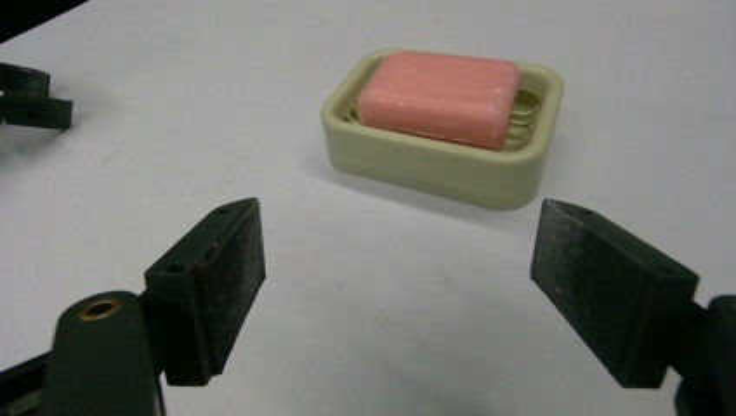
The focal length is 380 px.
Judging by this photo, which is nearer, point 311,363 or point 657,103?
point 311,363

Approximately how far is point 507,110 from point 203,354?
16.2cm

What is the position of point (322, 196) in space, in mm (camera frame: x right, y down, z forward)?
(-26, -6, 217)

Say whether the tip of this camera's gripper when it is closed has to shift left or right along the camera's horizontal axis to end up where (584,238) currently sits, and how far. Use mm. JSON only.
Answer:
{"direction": "right", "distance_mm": 39}

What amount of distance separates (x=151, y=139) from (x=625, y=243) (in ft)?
0.97

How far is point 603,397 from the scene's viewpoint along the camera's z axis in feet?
0.44

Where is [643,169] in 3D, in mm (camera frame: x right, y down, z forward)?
(145, -20, 197)

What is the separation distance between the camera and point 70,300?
0.20 meters

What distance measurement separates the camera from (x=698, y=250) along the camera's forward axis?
0.542 feet

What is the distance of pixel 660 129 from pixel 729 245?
0.08 meters

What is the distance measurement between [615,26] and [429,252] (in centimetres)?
24.9

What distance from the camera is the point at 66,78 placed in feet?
1.19

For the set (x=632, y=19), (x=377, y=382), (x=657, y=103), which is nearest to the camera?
(x=377, y=382)

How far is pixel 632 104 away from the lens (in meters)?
0.23

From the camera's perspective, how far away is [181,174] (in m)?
0.25

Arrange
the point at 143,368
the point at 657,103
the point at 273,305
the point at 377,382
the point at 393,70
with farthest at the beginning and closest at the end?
the point at 657,103 > the point at 393,70 > the point at 273,305 > the point at 377,382 > the point at 143,368

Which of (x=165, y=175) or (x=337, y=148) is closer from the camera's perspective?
(x=337, y=148)

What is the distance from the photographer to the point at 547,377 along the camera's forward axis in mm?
142

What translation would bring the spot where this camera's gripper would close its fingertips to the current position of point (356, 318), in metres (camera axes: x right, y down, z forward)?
(-0.014, 0.043, 0.056)

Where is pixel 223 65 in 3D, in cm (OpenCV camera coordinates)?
(-12.8, -12.7, 33.3)

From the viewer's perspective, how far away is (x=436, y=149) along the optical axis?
0.600ft

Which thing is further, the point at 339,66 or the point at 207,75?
the point at 207,75

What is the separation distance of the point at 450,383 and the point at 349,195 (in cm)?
11.1

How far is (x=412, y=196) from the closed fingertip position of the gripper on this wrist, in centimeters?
9.7

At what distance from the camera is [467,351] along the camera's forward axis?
0.15m

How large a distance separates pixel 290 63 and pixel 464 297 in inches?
9.70

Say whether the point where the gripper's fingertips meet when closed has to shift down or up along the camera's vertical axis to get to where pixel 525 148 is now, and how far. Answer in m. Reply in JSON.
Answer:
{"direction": "up", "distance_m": 0.035}
